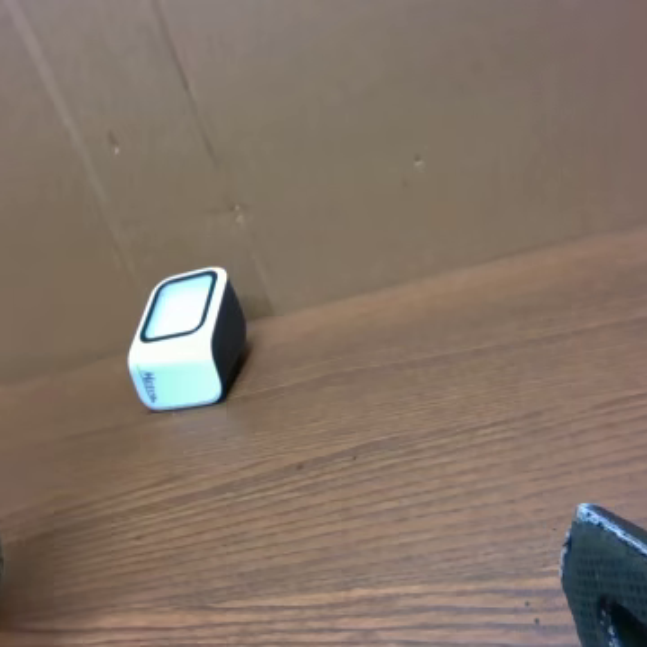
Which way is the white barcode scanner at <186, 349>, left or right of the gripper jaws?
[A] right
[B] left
[B]

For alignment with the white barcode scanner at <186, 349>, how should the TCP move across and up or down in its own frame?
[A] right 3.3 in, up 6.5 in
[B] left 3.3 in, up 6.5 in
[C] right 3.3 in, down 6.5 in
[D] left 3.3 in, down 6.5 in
[D]

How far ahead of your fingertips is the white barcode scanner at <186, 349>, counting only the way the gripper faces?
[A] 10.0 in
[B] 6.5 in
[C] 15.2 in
[C]

